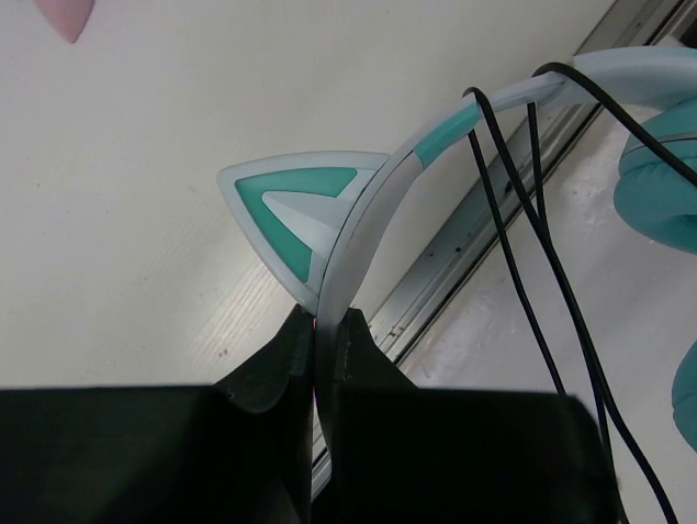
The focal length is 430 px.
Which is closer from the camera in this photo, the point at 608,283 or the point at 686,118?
the point at 686,118

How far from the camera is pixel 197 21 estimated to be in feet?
1.12

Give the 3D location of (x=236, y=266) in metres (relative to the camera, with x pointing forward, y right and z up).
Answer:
(0.364, -0.094, -0.004)

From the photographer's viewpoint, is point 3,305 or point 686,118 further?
point 3,305

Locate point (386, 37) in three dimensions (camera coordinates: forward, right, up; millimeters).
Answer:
(339, 30, 176)

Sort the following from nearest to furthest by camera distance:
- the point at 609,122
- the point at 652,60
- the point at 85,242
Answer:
1. the point at 652,60
2. the point at 609,122
3. the point at 85,242

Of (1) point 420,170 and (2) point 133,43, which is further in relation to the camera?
(2) point 133,43

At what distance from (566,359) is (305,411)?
0.34 metres

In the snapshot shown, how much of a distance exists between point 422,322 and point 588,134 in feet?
0.65

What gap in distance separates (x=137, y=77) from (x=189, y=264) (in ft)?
0.52

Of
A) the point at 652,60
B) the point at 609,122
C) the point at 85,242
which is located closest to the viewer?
the point at 652,60

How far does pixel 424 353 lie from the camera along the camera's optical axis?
1.185 feet

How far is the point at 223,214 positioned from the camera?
1.179 ft

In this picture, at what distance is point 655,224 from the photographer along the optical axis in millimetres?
141

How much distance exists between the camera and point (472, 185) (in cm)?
35.0

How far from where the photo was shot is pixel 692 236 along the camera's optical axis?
136 mm

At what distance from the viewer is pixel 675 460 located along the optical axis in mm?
363

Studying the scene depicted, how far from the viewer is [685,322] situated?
34.8 cm

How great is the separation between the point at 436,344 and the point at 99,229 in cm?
30.2

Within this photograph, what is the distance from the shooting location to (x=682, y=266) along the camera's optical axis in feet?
1.12

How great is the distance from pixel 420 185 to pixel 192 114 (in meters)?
0.20

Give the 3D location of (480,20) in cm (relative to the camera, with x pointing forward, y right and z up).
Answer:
(33.4, 10.2, 18.8)

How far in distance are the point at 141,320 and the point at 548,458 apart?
395mm
